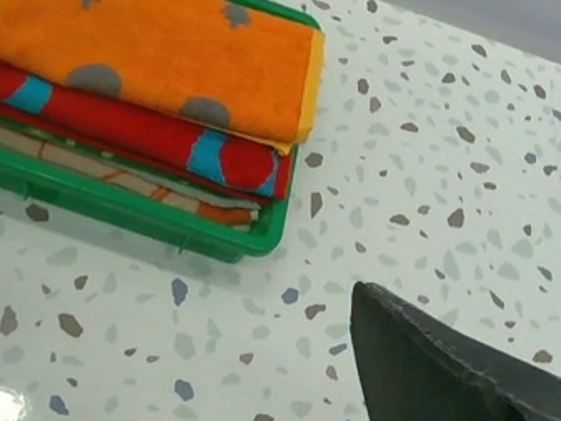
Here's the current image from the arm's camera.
Q: the spot at pixel 548,400 or the spot at pixel 278,142 nearer to camera
Tell me briefly.
A: The spot at pixel 548,400, by the look of it.
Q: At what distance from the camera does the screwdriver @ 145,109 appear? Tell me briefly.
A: There isn't a screwdriver in this view.
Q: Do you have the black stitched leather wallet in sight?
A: no
Q: Point to a red towel.
A: 110,122
Q: Quick check: how far is the spot at pixel 365,15 from the spot at pixel 217,72? Tell me briefly.
A: Straight line: 0.291 m.
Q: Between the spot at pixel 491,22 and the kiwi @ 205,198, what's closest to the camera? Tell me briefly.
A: I can't see the kiwi here.
